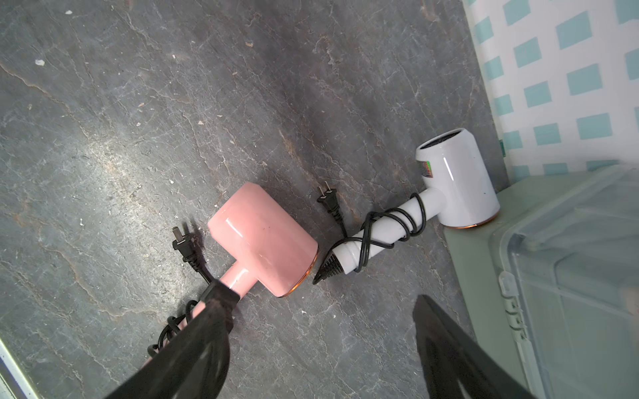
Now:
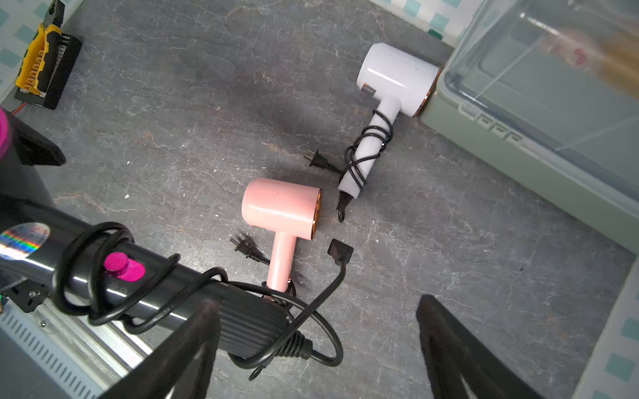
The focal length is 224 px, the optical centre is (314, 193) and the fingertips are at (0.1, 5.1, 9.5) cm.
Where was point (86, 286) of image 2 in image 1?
out of view
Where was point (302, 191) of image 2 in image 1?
[298, 239]
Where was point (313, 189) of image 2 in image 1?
[310, 241]
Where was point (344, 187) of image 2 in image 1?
[342, 257]
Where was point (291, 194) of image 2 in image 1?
[284, 239]
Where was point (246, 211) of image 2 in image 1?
[220, 224]
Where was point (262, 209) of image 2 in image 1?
[241, 236]
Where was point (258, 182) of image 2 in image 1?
[253, 194]
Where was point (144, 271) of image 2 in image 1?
out of view
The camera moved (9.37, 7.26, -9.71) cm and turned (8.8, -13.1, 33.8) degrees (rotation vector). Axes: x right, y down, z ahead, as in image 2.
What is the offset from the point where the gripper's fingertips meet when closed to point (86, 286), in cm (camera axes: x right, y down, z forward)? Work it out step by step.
In image 1: out of view, so can't triangulate
Estimated depth ≈ 14.1 cm
Right of the camera ≈ -14.4 cm
Down from the camera ≈ 5.5 cm
From the fingertips = (right, down, depth) - fingertips = (-14.4, 5.5, 14.1) - (0.1, 5.1, 9.5) = (-14.5, 0.4, 4.6) cm
Would the fingertips close on that exact spot? no
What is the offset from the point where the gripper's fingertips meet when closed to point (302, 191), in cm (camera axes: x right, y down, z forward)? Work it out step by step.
In image 1: (298, 239)
Lens distortion: small
Corrected for the turn = (298, 239) rotated by (-8.8, 13.1, -33.8) degrees = (388, 262)
Parallax in x = 388 - 302 = 86 px
Pixels from centre = 388 - 314 = 74 px
Depth = (focal length × move right - pixels from centre × move ahead) / parallax = (224 × 9.37 - 74 × (-9.71)) / 86 = (2098.88 - (-718.54)) / 86 = 2817.42 / 86 = 32.8 cm
Right of the camera = (x - centre x) × depth / focal length = (302 - 314) × 32.8 / 224 = -1.8 cm
Down from the camera = (y - centre y) × depth / focal length = (191 - 193) × 32.8 / 224 = -0.3 cm
From the fingertips = (right, down, depth) - fingertips = (-1.8, -0.3, 32.8) - (0.1, 5.1, 9.5) = (-1.9, -5.4, 23.3) cm
Would the fingertips close on that exact spot? no
